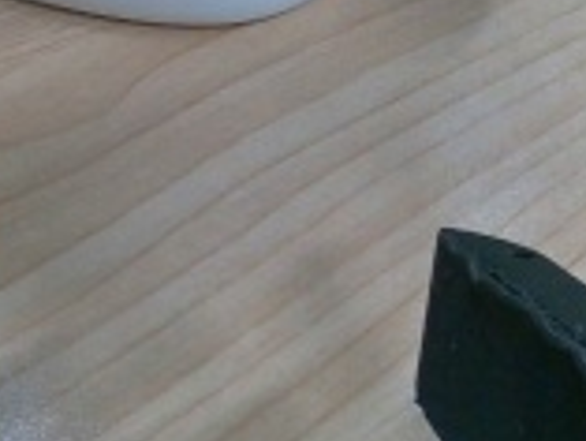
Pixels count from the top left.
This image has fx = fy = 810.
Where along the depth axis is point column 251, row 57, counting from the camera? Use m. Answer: 0.166 m
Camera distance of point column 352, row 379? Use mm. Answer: 130 mm
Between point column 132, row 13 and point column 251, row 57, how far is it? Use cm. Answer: 2.5 cm
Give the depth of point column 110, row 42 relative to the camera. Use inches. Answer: 6.2 in
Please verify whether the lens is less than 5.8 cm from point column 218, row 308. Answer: no
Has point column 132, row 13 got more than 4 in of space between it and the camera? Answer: yes
